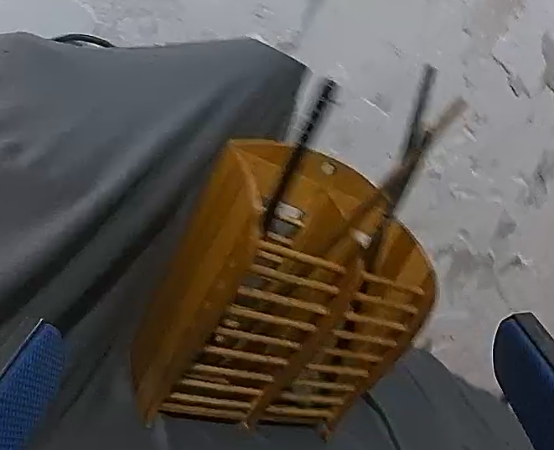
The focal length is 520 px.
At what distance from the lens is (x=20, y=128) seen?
21.8cm

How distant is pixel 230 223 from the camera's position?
0.256 metres

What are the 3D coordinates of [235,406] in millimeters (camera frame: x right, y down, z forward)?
(-25, 111, 301)

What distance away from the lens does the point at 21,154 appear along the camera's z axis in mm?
205

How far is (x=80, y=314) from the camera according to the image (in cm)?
23.0

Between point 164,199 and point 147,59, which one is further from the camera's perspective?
point 147,59

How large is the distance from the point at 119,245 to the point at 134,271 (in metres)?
0.034

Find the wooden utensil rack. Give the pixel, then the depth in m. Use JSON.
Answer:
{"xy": [282, 323], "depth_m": 0.271}

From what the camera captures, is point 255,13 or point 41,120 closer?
point 41,120

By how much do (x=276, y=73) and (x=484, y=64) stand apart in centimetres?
47.9

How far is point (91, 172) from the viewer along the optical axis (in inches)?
8.83

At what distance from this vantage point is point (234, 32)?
499mm

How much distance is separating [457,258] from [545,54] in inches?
15.33

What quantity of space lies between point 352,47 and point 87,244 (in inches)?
17.68

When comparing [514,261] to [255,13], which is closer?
[255,13]

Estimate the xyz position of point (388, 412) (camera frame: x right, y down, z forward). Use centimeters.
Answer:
(9.2, 15.8, 40.3)

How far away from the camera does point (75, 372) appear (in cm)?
24.1

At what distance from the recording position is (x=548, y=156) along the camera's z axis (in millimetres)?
891
